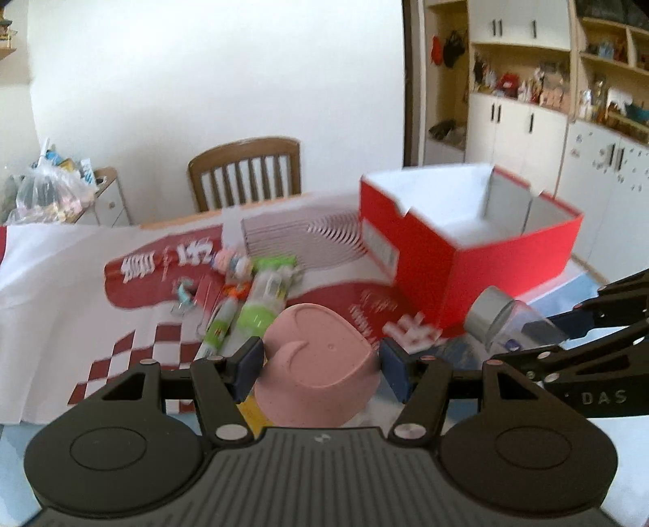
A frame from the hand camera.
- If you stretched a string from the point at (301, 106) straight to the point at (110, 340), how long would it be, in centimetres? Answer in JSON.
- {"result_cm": 113.1}
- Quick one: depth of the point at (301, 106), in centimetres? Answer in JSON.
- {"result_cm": 112.2}
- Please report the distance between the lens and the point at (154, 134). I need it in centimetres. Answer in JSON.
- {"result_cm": 98.8}
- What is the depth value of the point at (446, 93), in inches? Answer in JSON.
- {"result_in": 103.7}
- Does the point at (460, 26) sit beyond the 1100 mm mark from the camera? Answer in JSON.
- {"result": true}
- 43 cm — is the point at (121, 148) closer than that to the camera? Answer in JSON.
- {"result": false}
